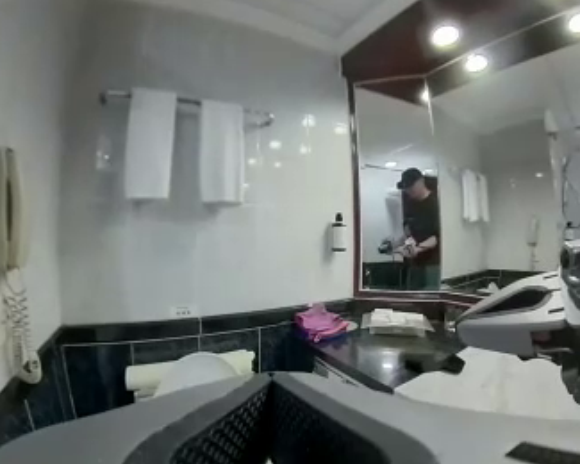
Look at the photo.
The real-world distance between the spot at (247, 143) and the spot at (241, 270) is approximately 48.0 centimeters.
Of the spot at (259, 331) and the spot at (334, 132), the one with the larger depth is the spot at (334, 132).
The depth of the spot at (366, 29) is 108.7 centimeters.
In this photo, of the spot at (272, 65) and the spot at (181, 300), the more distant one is the spot at (272, 65).
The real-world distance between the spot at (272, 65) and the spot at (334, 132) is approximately 41.1 centimeters.
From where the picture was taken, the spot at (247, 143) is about 99.0 centimeters away.
